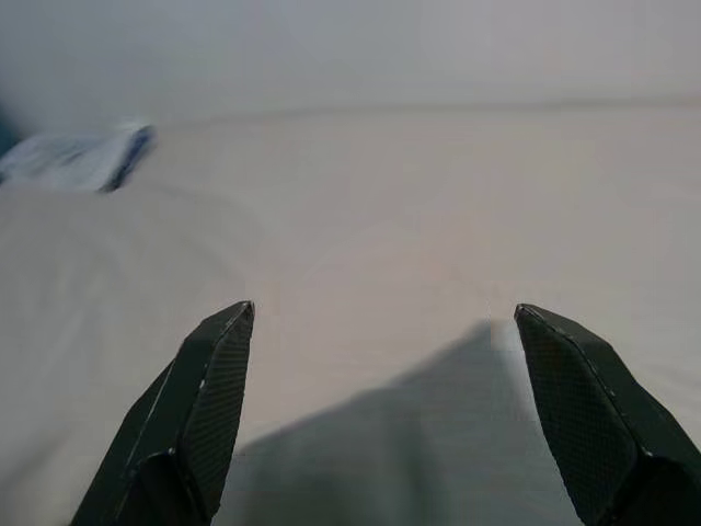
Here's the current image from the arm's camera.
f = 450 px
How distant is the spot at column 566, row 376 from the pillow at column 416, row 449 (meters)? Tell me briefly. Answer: Estimated: 0.253 metres.
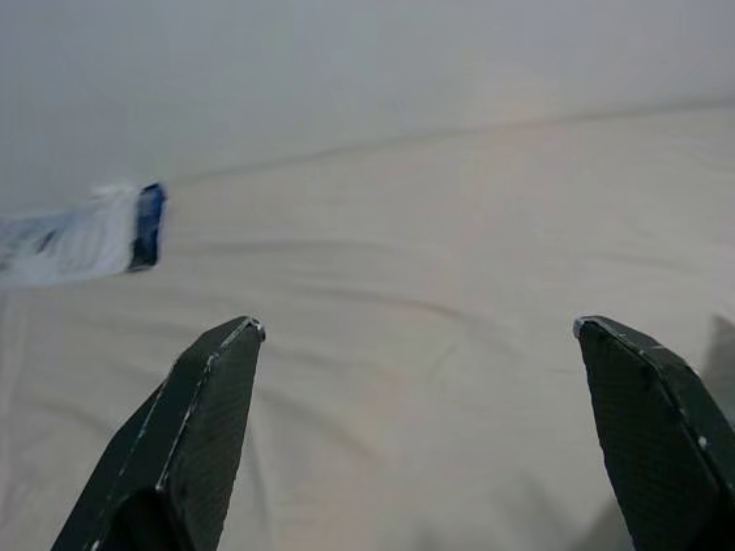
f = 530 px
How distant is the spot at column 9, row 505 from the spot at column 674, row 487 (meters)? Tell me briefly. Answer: Estimated: 0.560 metres.
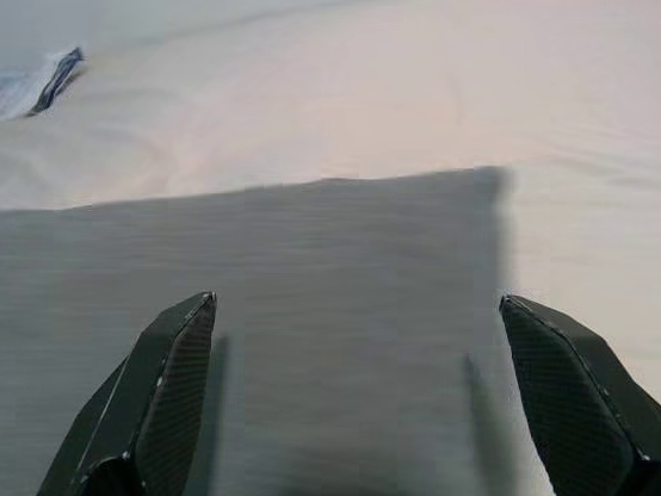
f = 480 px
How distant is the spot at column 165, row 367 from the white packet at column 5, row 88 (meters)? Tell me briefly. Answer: Estimated: 0.955 metres.
